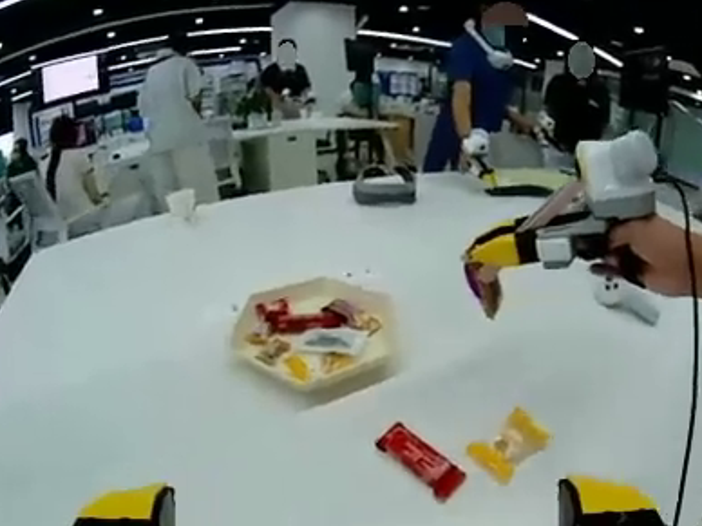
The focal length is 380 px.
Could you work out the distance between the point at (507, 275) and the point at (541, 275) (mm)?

Around 72 mm.

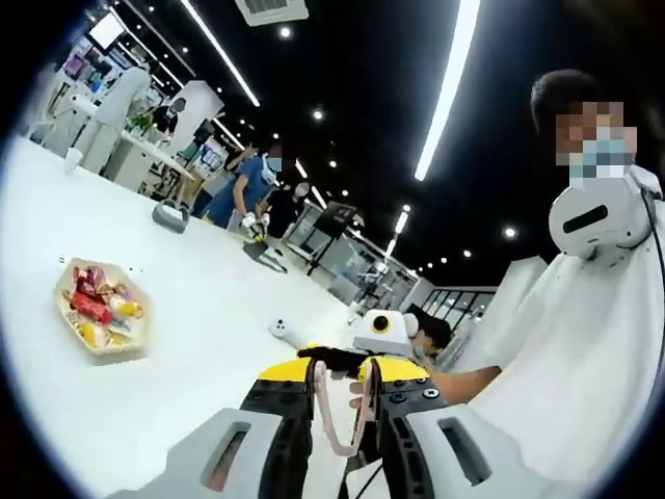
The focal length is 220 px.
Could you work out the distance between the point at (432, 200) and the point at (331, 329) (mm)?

Around 3227 mm.

